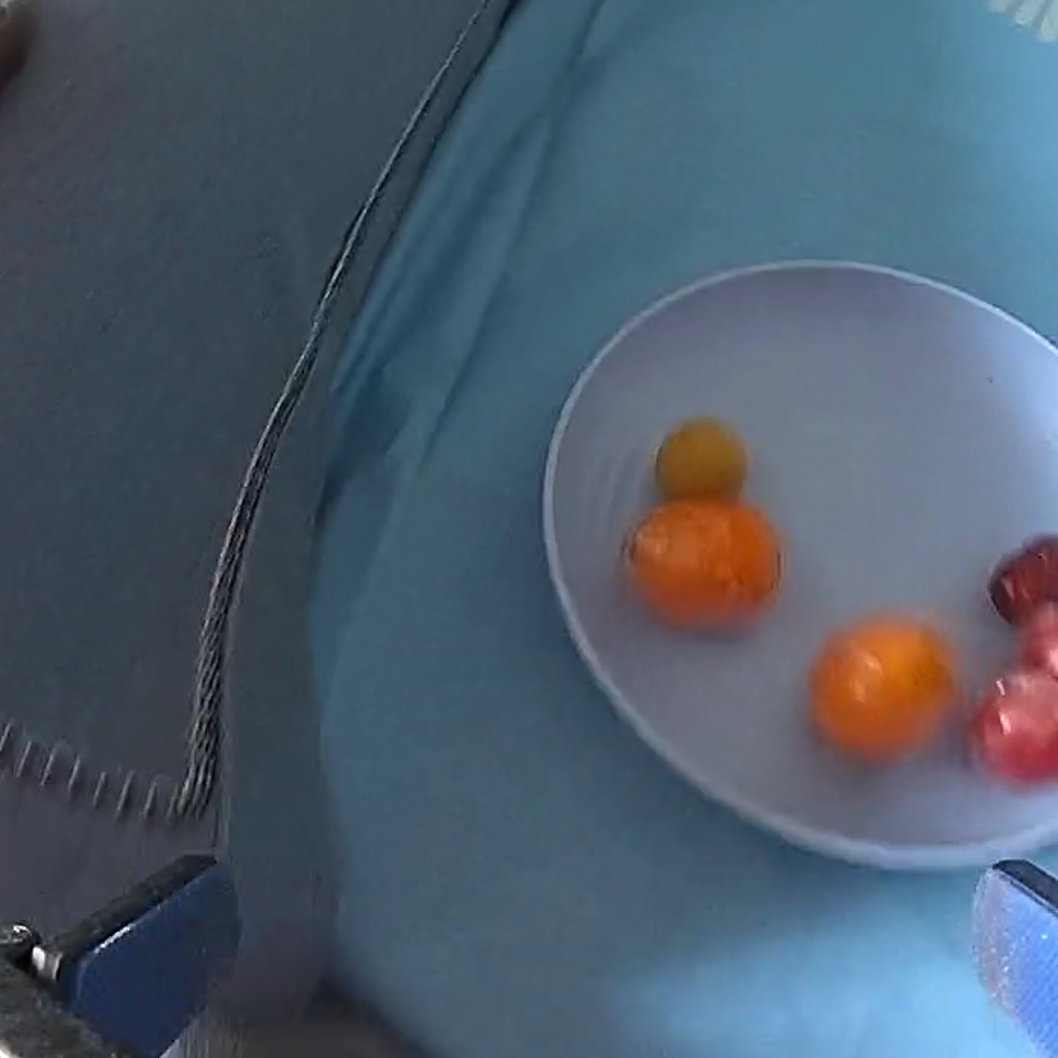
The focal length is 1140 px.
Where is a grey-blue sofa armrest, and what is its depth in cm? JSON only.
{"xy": [114, 189], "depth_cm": 21.4}
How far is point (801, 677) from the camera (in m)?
0.307
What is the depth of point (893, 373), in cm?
35.7
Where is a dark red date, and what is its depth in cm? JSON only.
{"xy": [1034, 576], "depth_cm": 31.5}
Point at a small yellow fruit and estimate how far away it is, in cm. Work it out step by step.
Pixel: (700, 455)
Edges: (654, 459), (747, 459)
Apparent size = 747 − 654 = 93 px
Physical size ≈ 2.7 cm
Distance from the camera = focal length × physical size ÷ apparent size = 1140 × 2.7 ÷ 93 = 33.1 cm
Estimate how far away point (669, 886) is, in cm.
28.2
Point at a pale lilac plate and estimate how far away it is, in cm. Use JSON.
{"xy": [874, 371], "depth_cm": 35.6}
